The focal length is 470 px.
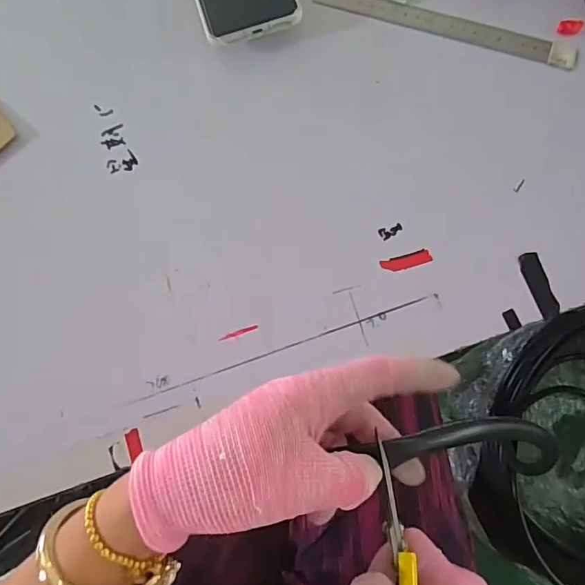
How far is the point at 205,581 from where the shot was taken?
16.04 inches

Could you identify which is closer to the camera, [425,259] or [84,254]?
[425,259]

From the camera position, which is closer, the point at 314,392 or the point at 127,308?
the point at 314,392

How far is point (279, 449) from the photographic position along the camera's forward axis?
0.215m

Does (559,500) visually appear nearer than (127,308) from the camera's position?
No

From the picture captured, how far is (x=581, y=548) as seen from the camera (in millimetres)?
885

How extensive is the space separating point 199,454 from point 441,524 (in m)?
0.274

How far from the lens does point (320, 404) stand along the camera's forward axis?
9.05 inches

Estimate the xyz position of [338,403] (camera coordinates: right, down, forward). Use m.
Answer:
(0.024, 0.056, 0.233)

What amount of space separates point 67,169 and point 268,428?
13.60 inches

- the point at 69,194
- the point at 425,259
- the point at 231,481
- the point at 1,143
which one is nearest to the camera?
the point at 231,481

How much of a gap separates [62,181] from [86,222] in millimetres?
41

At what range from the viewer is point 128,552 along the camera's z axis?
0.218 metres

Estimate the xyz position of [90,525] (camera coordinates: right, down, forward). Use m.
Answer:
(-0.089, 0.105, 0.216)

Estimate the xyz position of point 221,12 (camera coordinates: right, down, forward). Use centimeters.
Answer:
(-5.5, -22.3, 40.0)

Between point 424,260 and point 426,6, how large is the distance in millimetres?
221

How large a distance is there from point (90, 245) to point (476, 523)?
0.850m

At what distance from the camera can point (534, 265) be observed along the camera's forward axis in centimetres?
33.7

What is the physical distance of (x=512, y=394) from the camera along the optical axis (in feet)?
2.749

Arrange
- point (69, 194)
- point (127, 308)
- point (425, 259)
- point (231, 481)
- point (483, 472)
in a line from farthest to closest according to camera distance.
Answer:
point (483, 472), point (127, 308), point (69, 194), point (425, 259), point (231, 481)

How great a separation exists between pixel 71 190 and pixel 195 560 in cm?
35.3

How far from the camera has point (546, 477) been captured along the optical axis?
3.019ft

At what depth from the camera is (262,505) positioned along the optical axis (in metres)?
0.208
